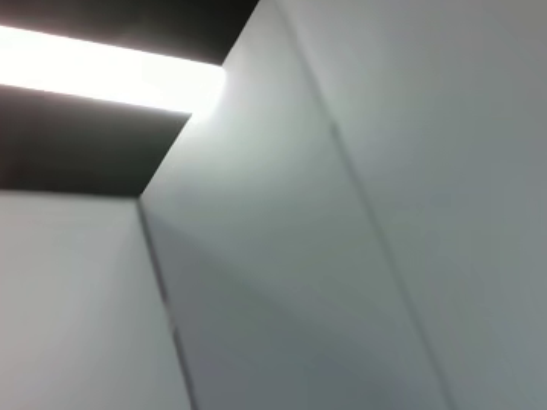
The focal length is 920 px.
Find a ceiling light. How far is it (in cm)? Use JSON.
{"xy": [52, 61], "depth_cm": 132.4}
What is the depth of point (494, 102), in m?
0.758
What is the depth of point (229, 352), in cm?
107.5
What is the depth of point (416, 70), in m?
0.840
